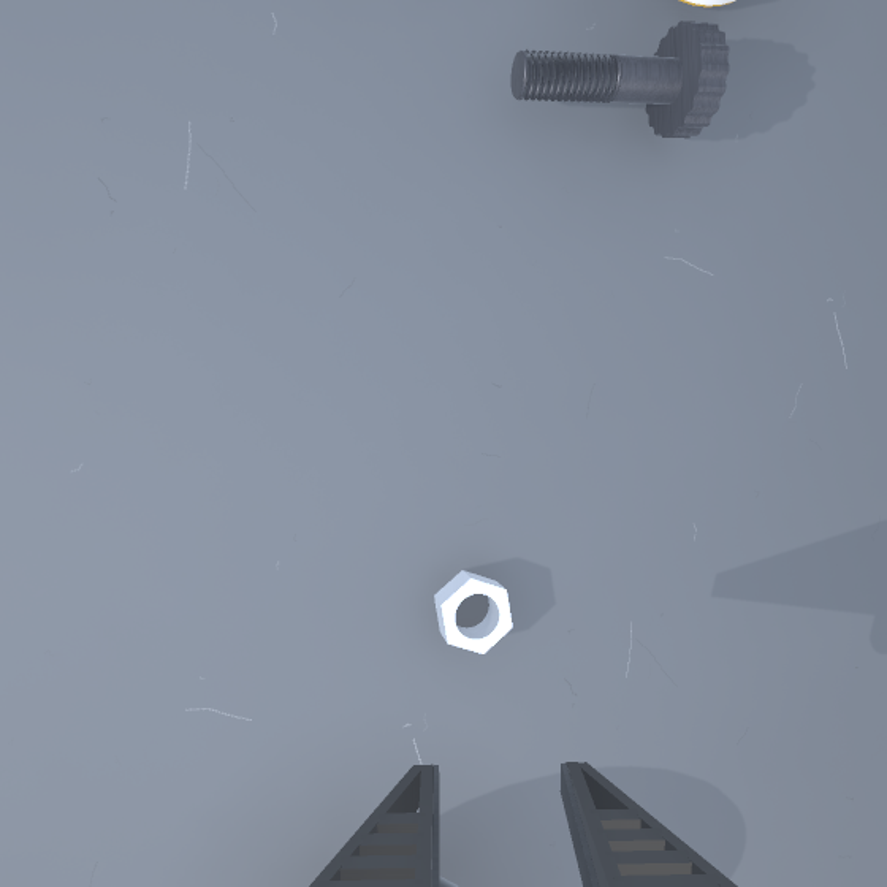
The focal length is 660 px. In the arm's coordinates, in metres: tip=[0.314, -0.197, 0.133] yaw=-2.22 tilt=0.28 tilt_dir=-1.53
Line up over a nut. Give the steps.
Nut: pixel (487, 626)
Going straight down, the gripper lands at: (432, 657)
Error right in the image ≈ 0.016 m
Error up in the image ≈ 0.009 m
Image right, in the arm's axes = (cos(yaw), sin(yaw)) = (cos(-2.22), sin(-2.22)) = (-0.605, -0.797)
Image up, in the arm's axes = (-sin(yaw), cos(yaw)) = (0.797, -0.605)
Move = error right × image right + error up × image up = 0.016 × (-0.605, -0.797) + 0.009 × (0.797, -0.605) = (-0.003, -0.018) m
New position = tip + move = (0.314, -0.197) + (-0.003, -0.018) = (0.311, -0.215) m
Length of the move = √((-0.003)² + (-0.018)²) = 0.018 m
Lined up before moving (within 0.02 m)? 0.018 < 0.02, so yes
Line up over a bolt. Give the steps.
Bolt: pixel (643, 79)
Going straight down, the gripper lands at: (432, 657)
Error right in the image ≈ 0.058 m
Error up in the image ≈ 0.161 m
Image right, in the arm's axes = (cos(yaw), sin(yaw)) = (cos(-2.22), sin(-2.22)) = (-0.605, -0.797)
Image up, in the arm's axes = (-sin(yaw), cos(yaw)) = (0.797, -0.605)
Move = error right × image right + error up × image up = 0.058 × (-0.605, -0.797) + 0.161 × (0.797, -0.605) = (0.093, -0.144) m
New position = tip + move = (0.314, -0.197) + (0.093, -0.144) = (0.407, -0.341) m
Length of the move = √(0.093² + (-0.144)²) = 0.171 m
Lined up before moving (within 0.02 m)? 0.171 ≥ 0.02, so no
